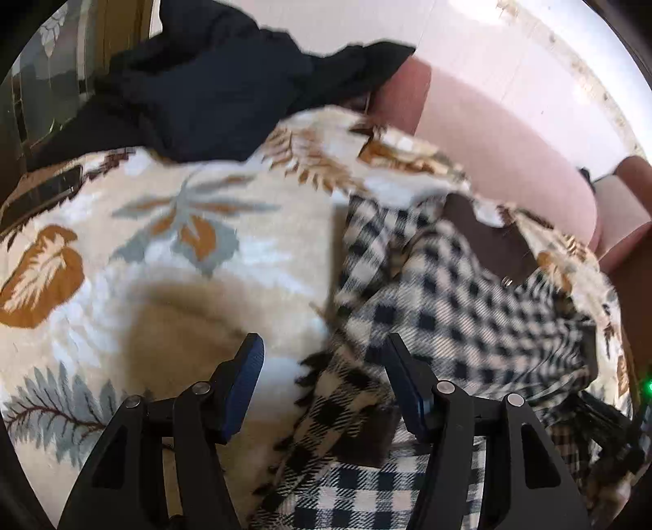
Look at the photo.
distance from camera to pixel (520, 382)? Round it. 17 centimetres
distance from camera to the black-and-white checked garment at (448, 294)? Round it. 19 centimetres
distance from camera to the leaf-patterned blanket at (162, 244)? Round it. 16 centimetres
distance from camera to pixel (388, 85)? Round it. 39 centimetres
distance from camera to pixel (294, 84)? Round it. 27 centimetres
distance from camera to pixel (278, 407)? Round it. 13 centimetres
